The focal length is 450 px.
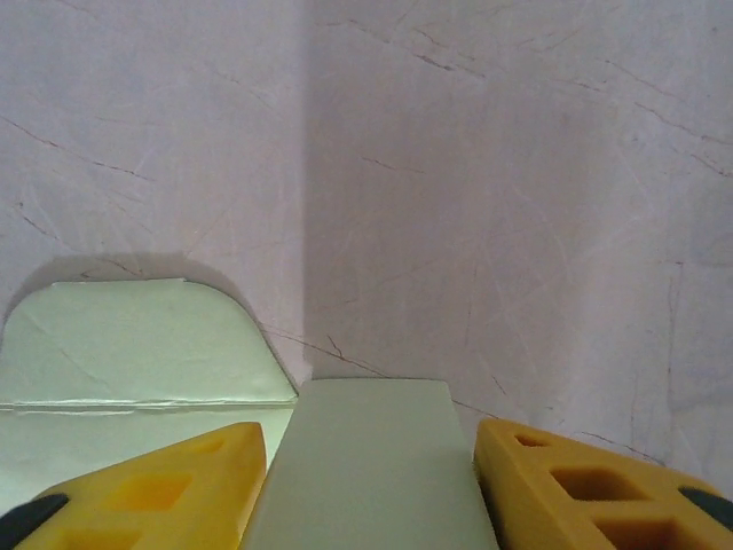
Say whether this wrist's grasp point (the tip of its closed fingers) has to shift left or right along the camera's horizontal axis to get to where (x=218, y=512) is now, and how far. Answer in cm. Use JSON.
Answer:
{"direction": "left", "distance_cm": 2.4}

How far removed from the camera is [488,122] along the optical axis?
0.11 meters

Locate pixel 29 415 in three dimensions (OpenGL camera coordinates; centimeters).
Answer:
(-10.2, -4.3, -13.7)

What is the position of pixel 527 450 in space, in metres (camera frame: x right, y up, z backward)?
(0.028, -0.029, -0.075)

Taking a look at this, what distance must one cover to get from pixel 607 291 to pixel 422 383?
0.180 feet

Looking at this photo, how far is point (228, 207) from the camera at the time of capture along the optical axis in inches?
4.71

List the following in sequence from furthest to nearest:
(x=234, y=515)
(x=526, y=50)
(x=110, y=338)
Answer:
(x=110, y=338) > (x=526, y=50) > (x=234, y=515)

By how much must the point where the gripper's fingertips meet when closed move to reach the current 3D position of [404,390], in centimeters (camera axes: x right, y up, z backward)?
(1.0, 0.5, -2.7)

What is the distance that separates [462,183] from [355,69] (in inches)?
1.52

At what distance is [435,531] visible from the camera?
6.8cm

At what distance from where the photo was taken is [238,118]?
0.376ft

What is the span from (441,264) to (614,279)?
0.04m

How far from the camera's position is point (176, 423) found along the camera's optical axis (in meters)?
0.14

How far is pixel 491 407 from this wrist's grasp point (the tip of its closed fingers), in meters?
0.05

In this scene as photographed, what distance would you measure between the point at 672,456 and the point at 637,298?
0.05m

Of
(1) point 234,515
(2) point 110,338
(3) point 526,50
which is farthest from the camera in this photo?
(2) point 110,338

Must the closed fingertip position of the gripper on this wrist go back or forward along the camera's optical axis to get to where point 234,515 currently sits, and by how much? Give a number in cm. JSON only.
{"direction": "back", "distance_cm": 1.7}

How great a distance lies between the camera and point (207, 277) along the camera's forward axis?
0.12 meters

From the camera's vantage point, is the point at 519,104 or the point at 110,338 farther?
the point at 110,338

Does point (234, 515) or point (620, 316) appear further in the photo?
point (620, 316)

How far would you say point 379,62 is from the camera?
0.11 metres

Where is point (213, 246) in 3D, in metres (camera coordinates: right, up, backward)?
(-0.040, 0.008, -0.122)

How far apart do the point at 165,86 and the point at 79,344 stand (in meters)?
0.08

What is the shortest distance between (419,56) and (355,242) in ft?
0.16

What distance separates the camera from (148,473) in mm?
71

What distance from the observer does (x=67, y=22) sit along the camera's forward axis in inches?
4.42
